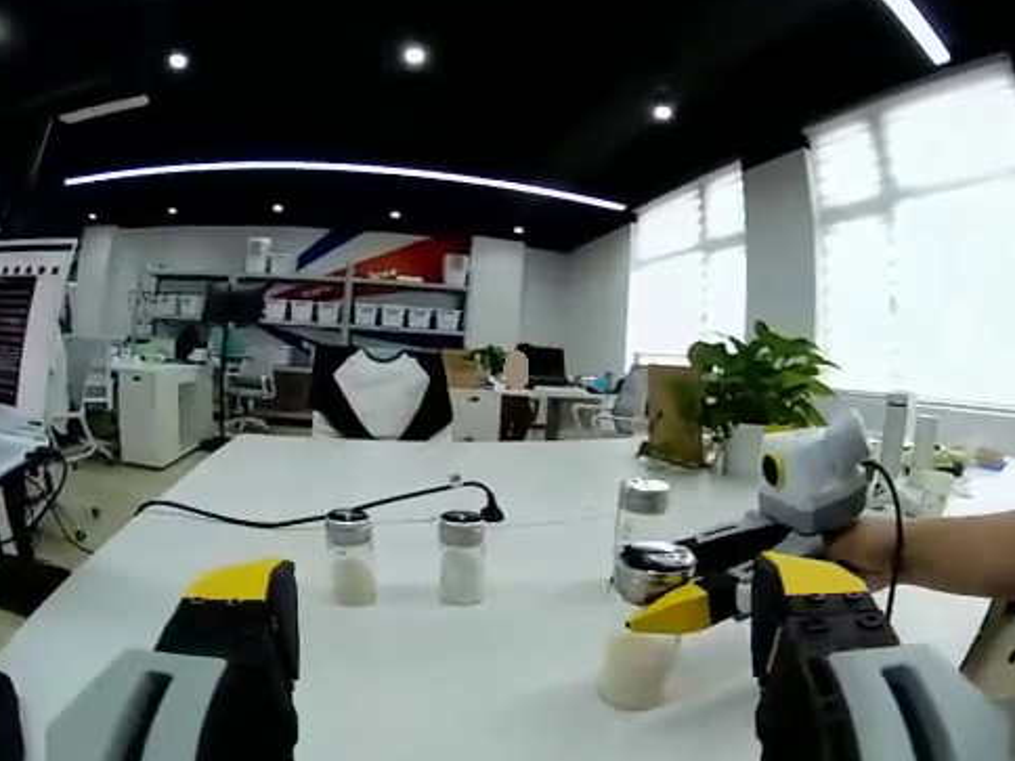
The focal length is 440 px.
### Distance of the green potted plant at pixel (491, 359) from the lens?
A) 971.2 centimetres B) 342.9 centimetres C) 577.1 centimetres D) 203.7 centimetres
B

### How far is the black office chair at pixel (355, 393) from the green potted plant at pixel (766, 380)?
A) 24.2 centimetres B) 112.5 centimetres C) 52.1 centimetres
B

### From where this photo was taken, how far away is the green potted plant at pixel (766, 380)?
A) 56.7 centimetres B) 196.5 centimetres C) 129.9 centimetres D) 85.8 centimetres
D

